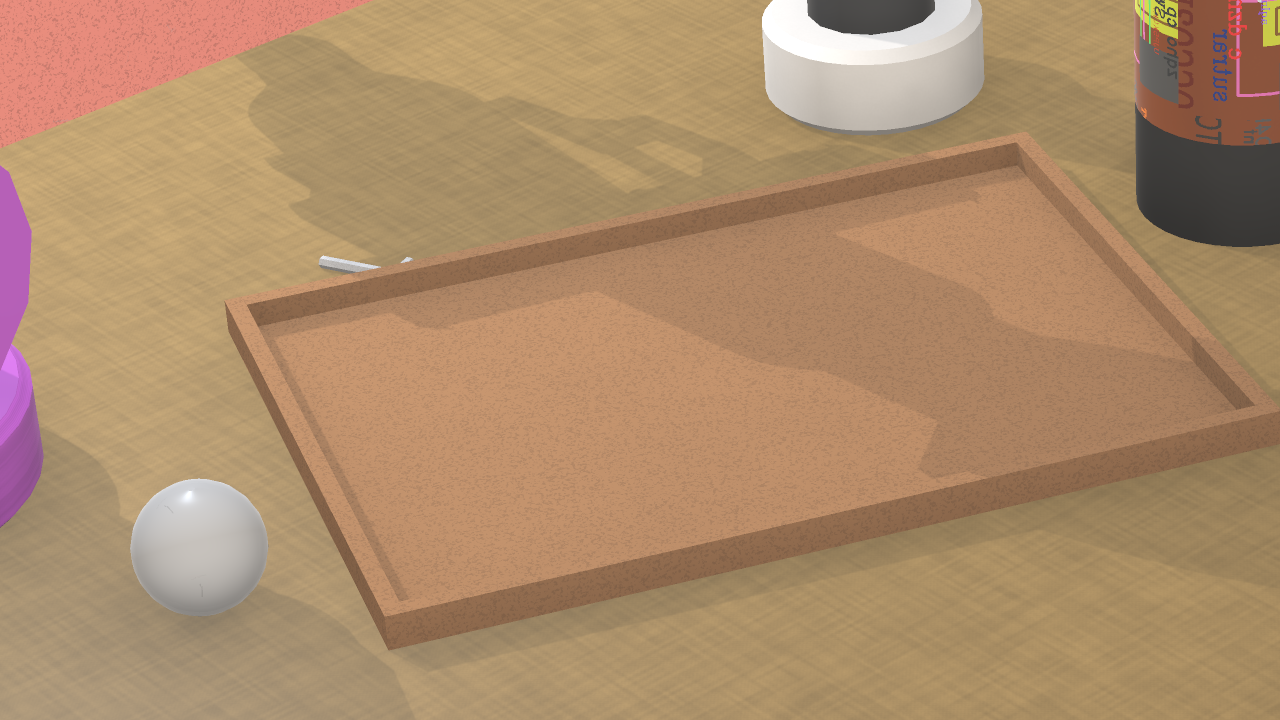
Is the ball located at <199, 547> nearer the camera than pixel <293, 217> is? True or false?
True
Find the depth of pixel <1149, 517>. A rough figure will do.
1.4 meters
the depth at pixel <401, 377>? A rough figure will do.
1.5 meters
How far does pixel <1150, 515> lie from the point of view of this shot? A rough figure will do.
1.4 meters
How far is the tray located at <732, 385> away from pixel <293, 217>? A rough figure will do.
0.2 meters
